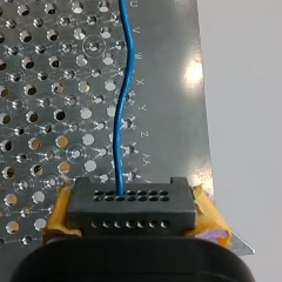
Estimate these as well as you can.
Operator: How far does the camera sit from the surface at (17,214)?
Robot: 25.5 centimeters
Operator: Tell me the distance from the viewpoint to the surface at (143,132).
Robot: 27.0 centimeters
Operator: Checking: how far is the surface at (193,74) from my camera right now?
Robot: 27.7 centimeters
